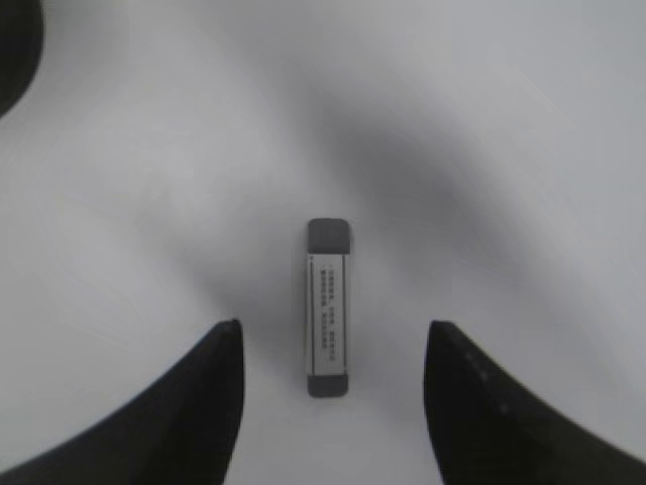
<question>Width across the eraser at <328, 234>, please. [cm]</question>
<answer>Roughly 1.6 centimetres</answer>
<question>So how far away from us is the eraser at <328, 234> in this picture? [cm]</question>
<answer>Roughly 19.5 centimetres</answer>
<question>How long is the eraser at <328, 234>, measured along its longest visible side? [cm]</question>
<answer>Roughly 7.1 centimetres</answer>
